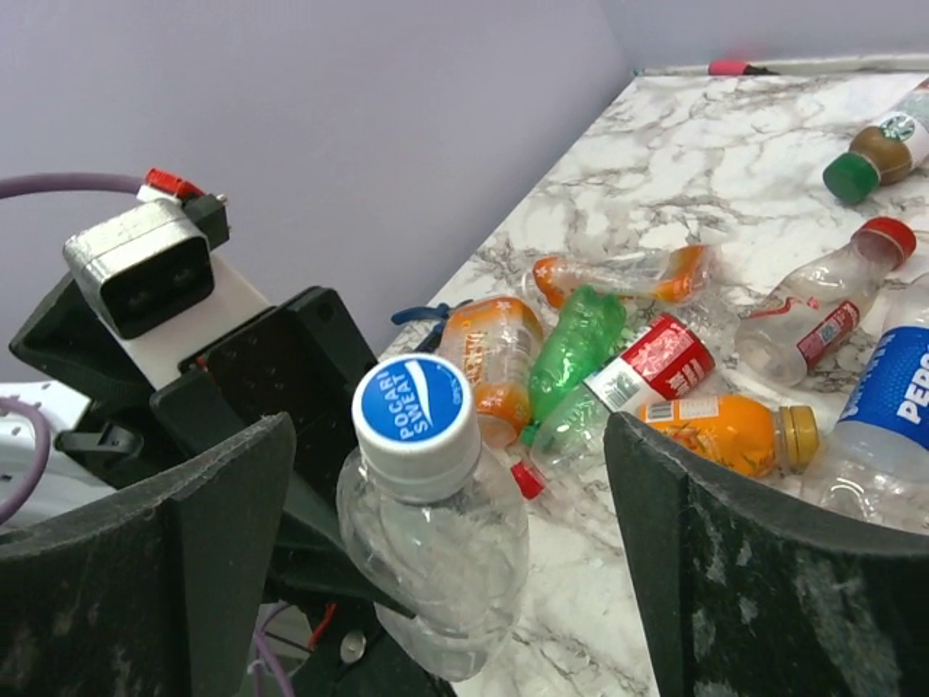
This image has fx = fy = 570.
Would the hand remain short of the orange bottle at (491, 337) following a 400 millimeters forward move along its axis? (yes/no)
Answer:
no
Would the hand remain short of the green bottle at (585, 340) following a 100 millimeters forward move along its axis? (yes/no)
Answer:
yes
Right or left: which way to slide the gripper toward the orange bottle at (491, 337)?
Answer:
right
My fingers vs the green bottle at (585, 340): how far apart, left to right? A rough figure will do.
Answer:
right: 113 millimeters
